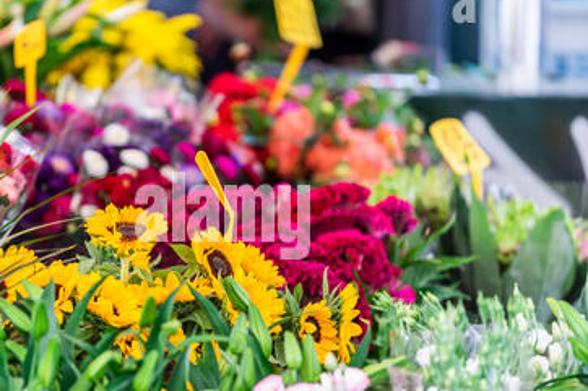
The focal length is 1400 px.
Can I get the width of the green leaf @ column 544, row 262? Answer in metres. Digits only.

0.07

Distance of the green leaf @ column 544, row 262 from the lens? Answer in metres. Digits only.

1.76

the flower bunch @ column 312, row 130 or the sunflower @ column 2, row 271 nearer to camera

sunflower

